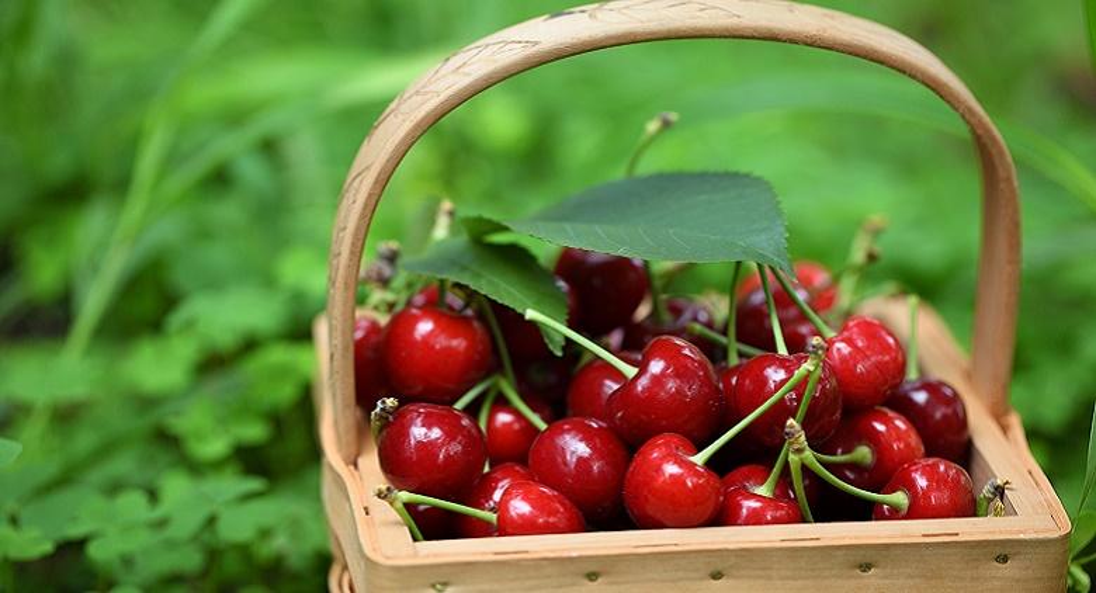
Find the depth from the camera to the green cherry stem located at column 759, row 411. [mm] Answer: 402 mm from the camera.
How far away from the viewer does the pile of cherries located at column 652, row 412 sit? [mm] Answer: 413 mm or so.
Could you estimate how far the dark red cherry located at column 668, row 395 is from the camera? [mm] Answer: About 411 mm from the camera.
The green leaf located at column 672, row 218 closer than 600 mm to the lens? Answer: Yes.
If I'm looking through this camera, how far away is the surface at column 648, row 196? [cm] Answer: I'd estimate 45.7 cm.
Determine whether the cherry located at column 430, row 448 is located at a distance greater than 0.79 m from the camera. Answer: No.
